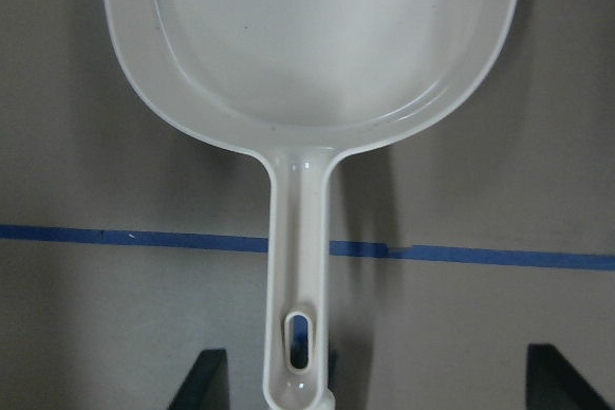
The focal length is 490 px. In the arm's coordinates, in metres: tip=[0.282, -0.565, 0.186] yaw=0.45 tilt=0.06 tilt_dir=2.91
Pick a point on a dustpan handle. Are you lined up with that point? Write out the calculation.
Dustpan handle: pixel (286, 297)
Going straight down, the gripper lands at: (371, 252)
Gap right in the picture ≈ -0.042 m
Gap up in the picture ≈ -0.001 m
Picture right, in the arm's axes = (cos(yaw), sin(yaw)) = (cos(0.45), sin(0.45)) = (0.900, 0.435)
Picture up, in the arm's axes = (-sin(yaw), cos(yaw)) = (-0.435, 0.900)
Move = gap right * picture right + gap up * picture up = -0.042 * (0.900, 0.435) + (-0.001) * (-0.435, 0.900) = (-0.037, -0.019) m
Goal = tip + move = (0.282, -0.565) + (-0.037, -0.019) = (0.245, -0.584) m
Length of the move = sqrt((-0.037)^2 + (-0.019)^2) = 0.042 m
Lined up (within 0.02 m)? 0.042 >= 0.02, so no
